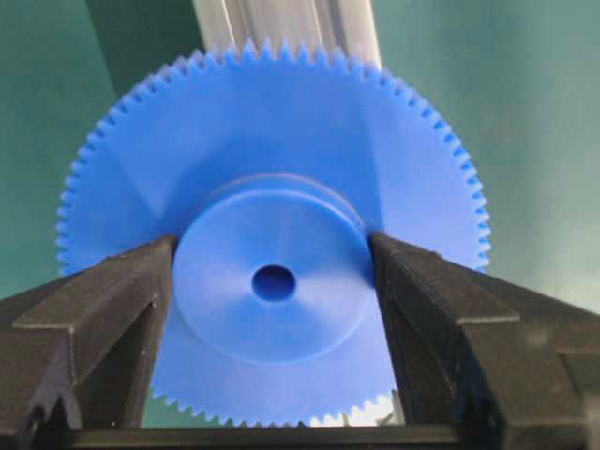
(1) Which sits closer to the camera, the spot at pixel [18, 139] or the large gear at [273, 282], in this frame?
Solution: the large gear at [273, 282]
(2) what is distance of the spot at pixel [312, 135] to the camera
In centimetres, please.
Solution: 15.8 centimetres
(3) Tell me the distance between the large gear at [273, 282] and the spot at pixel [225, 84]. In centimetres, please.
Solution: 5.5 centimetres
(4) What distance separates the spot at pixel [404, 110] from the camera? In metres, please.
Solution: 0.154 metres
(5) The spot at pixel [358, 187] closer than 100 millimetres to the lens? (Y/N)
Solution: N
